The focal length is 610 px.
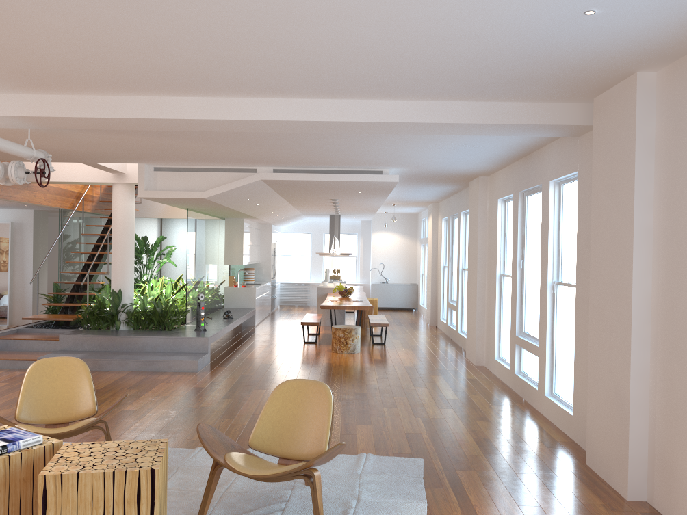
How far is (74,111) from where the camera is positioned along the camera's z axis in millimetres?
4794

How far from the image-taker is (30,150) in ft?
17.5

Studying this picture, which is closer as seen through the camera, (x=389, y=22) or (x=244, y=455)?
(x=389, y=22)

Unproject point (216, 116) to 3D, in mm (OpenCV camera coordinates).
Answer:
(-1002, -1113, 4792)

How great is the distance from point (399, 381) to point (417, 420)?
1.70 meters

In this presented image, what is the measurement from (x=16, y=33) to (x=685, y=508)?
469 centimetres

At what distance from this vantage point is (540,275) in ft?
20.4

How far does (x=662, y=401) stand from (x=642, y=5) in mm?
2356

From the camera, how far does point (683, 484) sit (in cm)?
354

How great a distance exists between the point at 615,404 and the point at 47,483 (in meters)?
3.52

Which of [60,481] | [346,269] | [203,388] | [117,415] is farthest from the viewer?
[346,269]

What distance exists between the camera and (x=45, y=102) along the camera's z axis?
4.79 metres

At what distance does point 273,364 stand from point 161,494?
17.7 ft

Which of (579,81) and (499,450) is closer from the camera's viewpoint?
(579,81)

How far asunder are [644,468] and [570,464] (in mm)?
755

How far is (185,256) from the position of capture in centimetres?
1346

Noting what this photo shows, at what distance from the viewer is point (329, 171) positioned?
8.10m

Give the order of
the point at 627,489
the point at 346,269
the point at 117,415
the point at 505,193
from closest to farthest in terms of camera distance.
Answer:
1. the point at 627,489
2. the point at 117,415
3. the point at 505,193
4. the point at 346,269

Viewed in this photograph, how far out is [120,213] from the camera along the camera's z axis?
9.09 metres

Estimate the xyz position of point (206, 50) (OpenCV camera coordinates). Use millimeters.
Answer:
(-825, -1249, 3669)

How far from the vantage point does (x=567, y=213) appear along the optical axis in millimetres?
5813

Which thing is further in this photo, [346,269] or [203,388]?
[346,269]

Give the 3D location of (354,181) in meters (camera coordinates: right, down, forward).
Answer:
(0.15, -1.00, 7.98)
